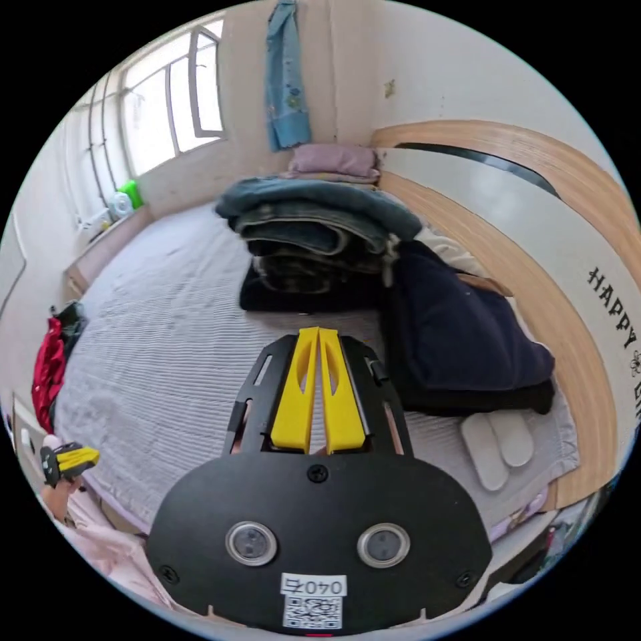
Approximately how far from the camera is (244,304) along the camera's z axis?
0.381 meters
